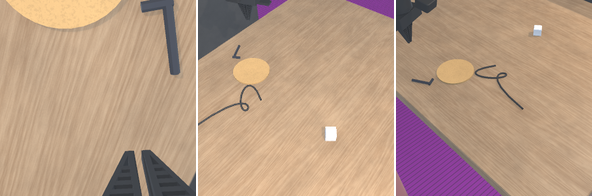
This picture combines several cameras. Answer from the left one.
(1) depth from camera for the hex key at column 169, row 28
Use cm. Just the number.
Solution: 18.5
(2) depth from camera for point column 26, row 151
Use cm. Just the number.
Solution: 22.8
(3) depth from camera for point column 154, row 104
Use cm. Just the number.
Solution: 21.2
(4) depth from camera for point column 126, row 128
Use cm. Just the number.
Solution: 21.9
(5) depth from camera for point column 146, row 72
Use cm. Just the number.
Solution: 20.3
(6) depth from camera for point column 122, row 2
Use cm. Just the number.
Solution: 18.6
